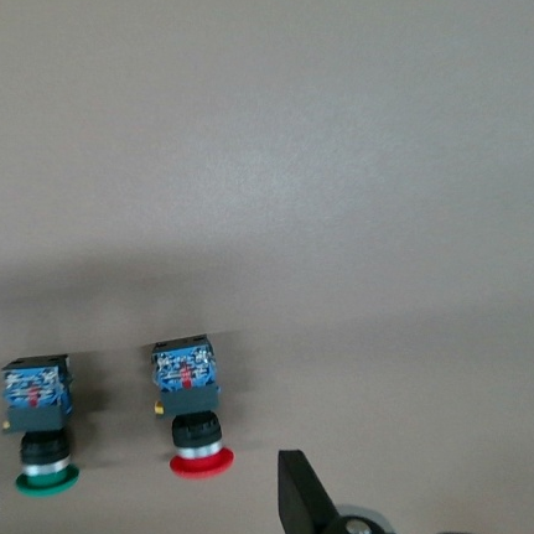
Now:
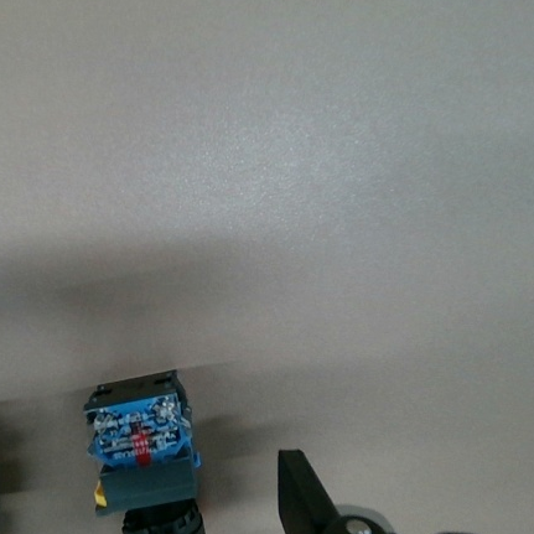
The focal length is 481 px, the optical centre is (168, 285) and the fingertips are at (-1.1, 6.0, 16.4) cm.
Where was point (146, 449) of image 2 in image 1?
[189, 378]
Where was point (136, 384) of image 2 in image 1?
[182, 340]
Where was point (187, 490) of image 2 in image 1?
[212, 405]
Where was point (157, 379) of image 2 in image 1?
[195, 338]
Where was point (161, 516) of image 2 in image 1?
[196, 419]
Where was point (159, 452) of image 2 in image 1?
[196, 380]
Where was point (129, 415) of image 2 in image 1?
[179, 357]
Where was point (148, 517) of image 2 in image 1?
[188, 420]
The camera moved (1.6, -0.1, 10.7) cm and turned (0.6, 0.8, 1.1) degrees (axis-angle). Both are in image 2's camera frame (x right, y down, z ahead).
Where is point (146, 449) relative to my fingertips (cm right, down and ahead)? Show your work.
Match in image 1: (189, 378)
Lens distortion: small
Corrected for the turn = (189, 378) rotated by (-0.6, -0.8, -1.1) degrees = (184, 383)
Disparity in y = 383 - 449 = -66 px
Pixels from centre = 383 - 285 = 98 px
Depth = (focal length × move down - pixels from centre × move ahead) / disparity = (481 × (-0.1) - 98 × 10.7) / (-66) = (-48.1 - 1048.6) / (-66) = -1096.7 / (-66) = 16.6 cm
Right of the camera = (x - centre x) × depth / focal length = (146 - 168) × 16.6 / 481 = -0.8 cm
Down from the camera = (y - centre y) × depth / focal length = (449 - 285) × 16.6 / 481 = 5.7 cm
Offset = (right, down, depth) - fingertips = (-0.8, 5.7, 16.6) - (-1.1, 6.0, 16.4) = (0.3, -0.3, 0.2) cm
Would closing now pinch that exact spot? yes
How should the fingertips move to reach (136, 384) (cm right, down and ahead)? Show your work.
Match in image 1: (182, 340)
Lens distortion: small
Corrected for the turn = (182, 340) rotated by (-0.6, -0.8, -1.1) degrees = (176, 345)
Disparity in x = 176 - 136 = 40 px
Pixels from centre = 176 - 168 = 8 px
Depth = (focal length × move right - pixels from centre × move ahead) / disparity = (481 × 1.6 - 8 × 10.7) / 40 = (769.6 - 85.6) / 40 = 684 / 40 = 17.1 cm
Right of the camera = (x - centre x) × depth / focal length = (136 - 168) × 17.1 / 481 = -1.1 cm
Down from the camera = (y - centre y) × depth / focal length = (384 - 285) × 17.1 / 481 = 3.5 cm
Offset = (right, down, depth) - fingertips = (-1.1, 3.5, 17.1) - (-1.1, 6.0, 16.4) = (0.0, -2.5, 0.7) cm
Would closing now pinch that exact spot? no
